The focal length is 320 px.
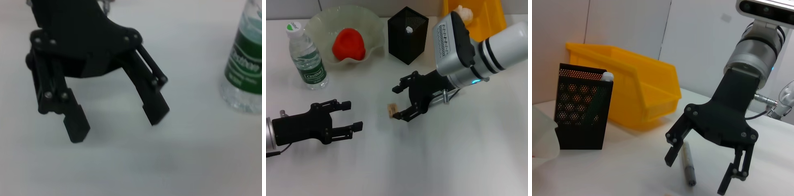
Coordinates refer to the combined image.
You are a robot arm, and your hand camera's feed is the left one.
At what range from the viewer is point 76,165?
0.28 metres

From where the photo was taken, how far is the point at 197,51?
1.424ft

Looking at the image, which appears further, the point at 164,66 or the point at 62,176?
the point at 164,66

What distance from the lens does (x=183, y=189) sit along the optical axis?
0.899 ft

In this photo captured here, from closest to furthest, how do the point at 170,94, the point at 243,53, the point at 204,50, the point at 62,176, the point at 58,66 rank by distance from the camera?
the point at 58,66, the point at 62,176, the point at 243,53, the point at 170,94, the point at 204,50

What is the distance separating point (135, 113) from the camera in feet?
1.11

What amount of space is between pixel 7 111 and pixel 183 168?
0.607 feet

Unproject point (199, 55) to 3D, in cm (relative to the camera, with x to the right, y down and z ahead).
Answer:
(9.0, -5.6, 42.8)

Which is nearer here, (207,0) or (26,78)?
(26,78)

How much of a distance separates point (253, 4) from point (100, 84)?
177 mm

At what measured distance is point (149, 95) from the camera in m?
0.23

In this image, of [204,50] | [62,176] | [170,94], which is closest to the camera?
[62,176]

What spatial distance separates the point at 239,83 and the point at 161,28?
0.593 ft

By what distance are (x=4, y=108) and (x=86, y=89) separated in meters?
0.09

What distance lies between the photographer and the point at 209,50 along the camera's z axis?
43.8 centimetres

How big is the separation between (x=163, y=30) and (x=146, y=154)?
0.757ft

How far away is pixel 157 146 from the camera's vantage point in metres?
0.31

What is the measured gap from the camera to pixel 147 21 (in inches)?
19.14

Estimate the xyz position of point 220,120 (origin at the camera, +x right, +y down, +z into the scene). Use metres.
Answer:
(0.094, 0.023, 0.340)

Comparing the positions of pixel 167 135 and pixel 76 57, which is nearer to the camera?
pixel 76 57

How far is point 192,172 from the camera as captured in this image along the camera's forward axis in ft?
0.94

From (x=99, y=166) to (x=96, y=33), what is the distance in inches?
4.98

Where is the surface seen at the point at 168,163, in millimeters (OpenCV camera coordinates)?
(34, 60, 293)
